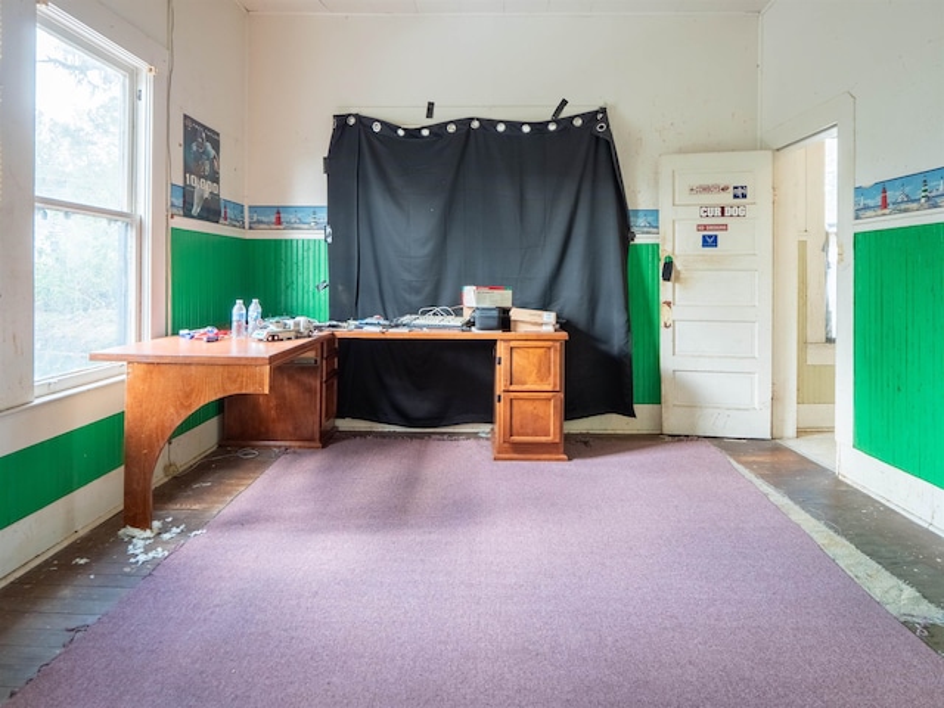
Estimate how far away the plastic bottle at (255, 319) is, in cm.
372.1
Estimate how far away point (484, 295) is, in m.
3.93
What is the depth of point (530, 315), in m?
3.91
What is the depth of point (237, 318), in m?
3.40
